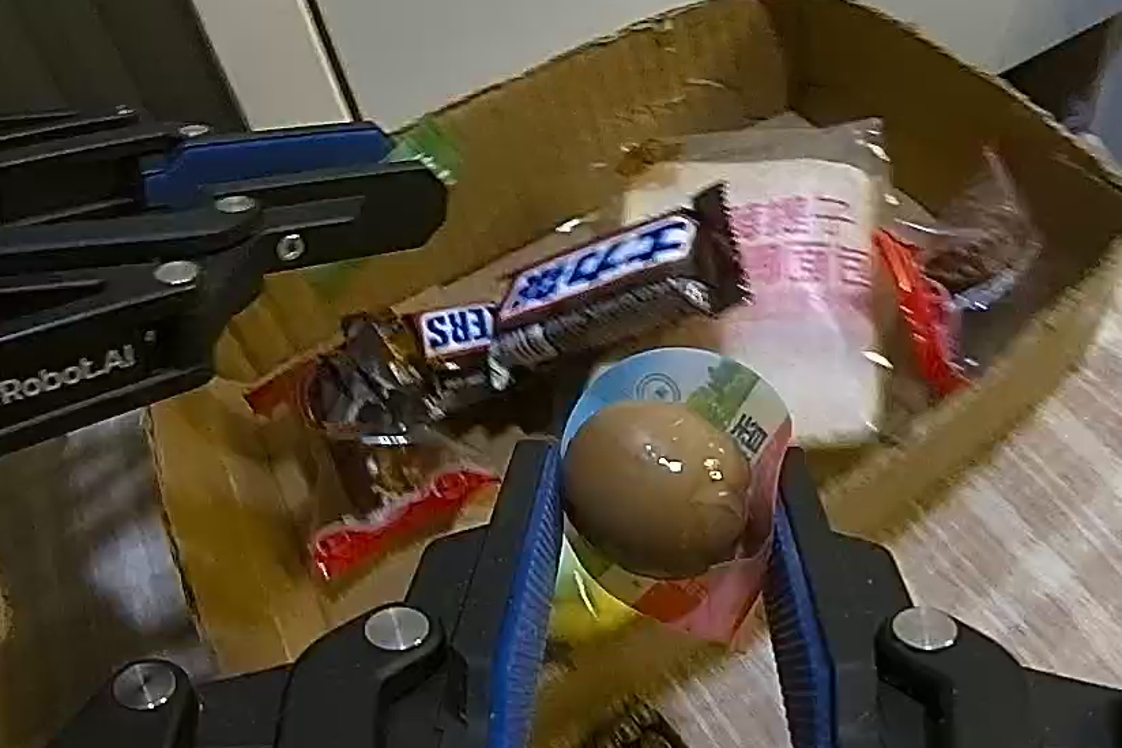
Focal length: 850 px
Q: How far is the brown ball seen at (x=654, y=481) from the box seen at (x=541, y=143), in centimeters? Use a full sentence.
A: Measured in 3D, the distance from the brown ball seen at (x=654, y=481) to the box seen at (x=541, y=143) is 19.8 centimeters.
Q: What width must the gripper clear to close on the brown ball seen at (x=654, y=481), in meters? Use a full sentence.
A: A gripper closing on the brown ball seen at (x=654, y=481) needs an opening of about 0.026 meters.
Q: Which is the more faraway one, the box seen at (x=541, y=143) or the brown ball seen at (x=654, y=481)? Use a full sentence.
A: Of the box seen at (x=541, y=143) and the brown ball seen at (x=654, y=481), the one farther from the camera is the box.
